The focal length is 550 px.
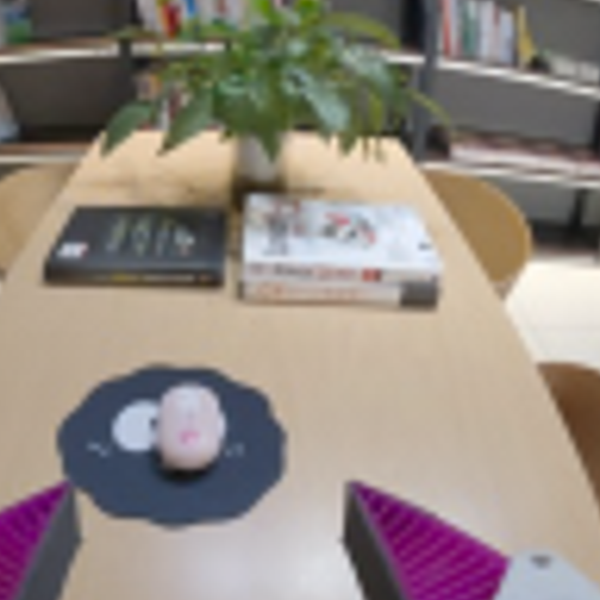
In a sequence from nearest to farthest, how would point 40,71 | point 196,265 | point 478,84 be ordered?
point 196,265, point 40,71, point 478,84

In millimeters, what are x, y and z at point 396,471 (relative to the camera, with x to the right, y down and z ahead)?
(98, 164, 506)

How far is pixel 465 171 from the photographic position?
216.6cm

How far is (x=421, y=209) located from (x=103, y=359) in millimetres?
639

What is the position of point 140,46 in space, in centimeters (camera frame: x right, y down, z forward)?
(-58.2, -97.6, 187.8)

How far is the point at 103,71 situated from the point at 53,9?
1.193 ft

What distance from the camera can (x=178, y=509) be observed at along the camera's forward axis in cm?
44.5

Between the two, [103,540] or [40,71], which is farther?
[40,71]

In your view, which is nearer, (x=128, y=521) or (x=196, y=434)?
(x=128, y=521)

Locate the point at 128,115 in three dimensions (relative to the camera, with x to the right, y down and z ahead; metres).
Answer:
(-0.256, -0.283, 0.774)

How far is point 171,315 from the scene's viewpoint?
66.4 cm

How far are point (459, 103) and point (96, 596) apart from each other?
243.1 centimetres

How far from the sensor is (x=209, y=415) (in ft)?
1.642

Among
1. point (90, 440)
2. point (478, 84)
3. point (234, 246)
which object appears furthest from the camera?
point (478, 84)

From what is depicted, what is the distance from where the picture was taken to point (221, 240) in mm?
764

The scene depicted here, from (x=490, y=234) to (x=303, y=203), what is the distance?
49.2 centimetres

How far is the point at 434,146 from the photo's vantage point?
7.341 ft

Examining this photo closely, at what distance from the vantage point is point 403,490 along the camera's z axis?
0.489 meters

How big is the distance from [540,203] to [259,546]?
2.659m

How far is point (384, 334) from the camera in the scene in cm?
67.5

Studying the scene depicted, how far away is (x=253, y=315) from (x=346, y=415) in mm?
191

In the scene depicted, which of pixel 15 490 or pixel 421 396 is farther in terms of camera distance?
pixel 421 396

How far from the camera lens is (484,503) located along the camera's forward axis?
18.96 inches
